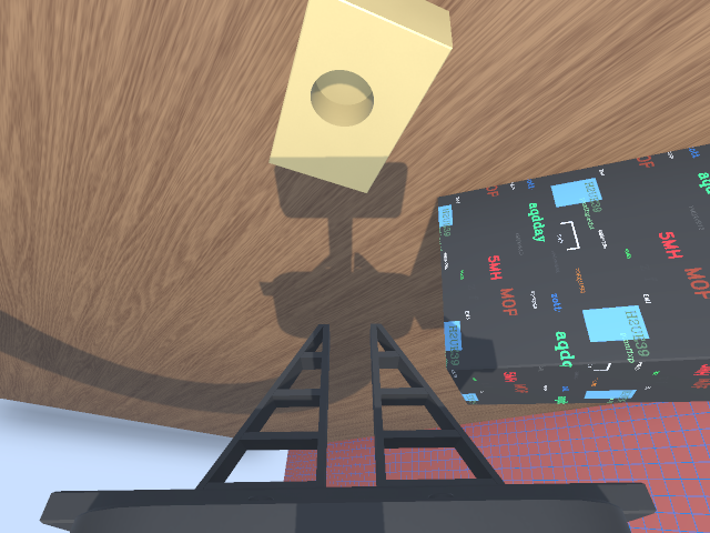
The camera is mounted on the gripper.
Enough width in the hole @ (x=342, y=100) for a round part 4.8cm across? No.
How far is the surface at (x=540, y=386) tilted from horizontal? 0°.
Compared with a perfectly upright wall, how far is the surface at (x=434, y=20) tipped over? 0°.
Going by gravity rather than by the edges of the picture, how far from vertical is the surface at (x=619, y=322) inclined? 0°.
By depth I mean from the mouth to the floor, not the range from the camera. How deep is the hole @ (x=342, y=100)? 1.5cm.
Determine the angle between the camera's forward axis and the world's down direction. 58°.
